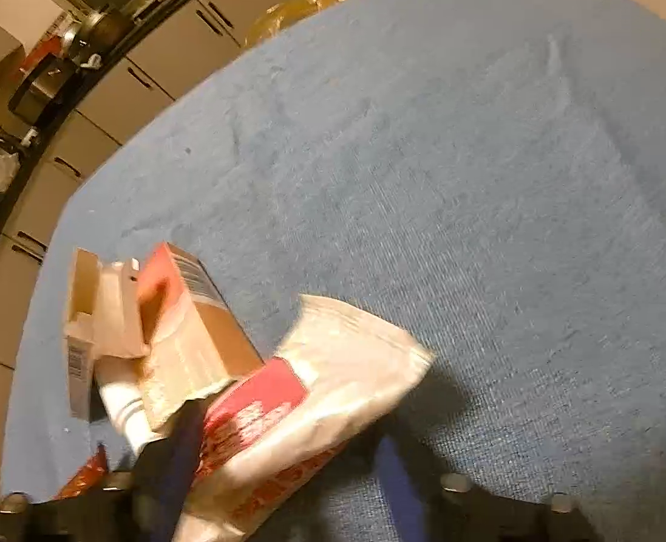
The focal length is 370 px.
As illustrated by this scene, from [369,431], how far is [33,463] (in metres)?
0.29

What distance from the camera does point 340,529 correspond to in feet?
0.35

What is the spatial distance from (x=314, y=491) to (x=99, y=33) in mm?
1968

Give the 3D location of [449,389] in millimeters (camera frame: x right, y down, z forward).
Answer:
(40, 39, 118)

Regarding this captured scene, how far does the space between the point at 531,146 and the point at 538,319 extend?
84 mm

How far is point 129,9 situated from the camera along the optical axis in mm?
1346

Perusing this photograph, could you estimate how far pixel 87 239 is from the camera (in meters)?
0.33

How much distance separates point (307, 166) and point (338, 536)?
0.18 metres

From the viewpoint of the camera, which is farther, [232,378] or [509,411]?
[232,378]

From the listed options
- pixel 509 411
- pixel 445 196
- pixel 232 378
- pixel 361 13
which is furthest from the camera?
pixel 361 13

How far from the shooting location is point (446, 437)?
11.0 centimetres

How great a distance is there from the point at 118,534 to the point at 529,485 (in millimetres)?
112

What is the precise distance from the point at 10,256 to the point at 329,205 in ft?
3.72

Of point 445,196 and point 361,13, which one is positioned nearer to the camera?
point 445,196

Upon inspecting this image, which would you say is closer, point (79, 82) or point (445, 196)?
point (445, 196)

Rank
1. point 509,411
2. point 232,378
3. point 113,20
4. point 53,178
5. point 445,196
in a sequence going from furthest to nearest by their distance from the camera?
point 113,20, point 53,178, point 445,196, point 232,378, point 509,411

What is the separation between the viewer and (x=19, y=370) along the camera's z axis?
0.950ft

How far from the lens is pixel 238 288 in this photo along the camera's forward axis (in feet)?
0.61

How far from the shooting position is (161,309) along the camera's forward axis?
0.17m

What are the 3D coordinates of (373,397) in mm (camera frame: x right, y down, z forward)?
(12, 34, 98)

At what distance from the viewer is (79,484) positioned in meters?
0.13

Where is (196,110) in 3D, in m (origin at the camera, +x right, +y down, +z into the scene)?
(-0.136, -0.172, 0.345)

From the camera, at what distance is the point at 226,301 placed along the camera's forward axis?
0.608ft
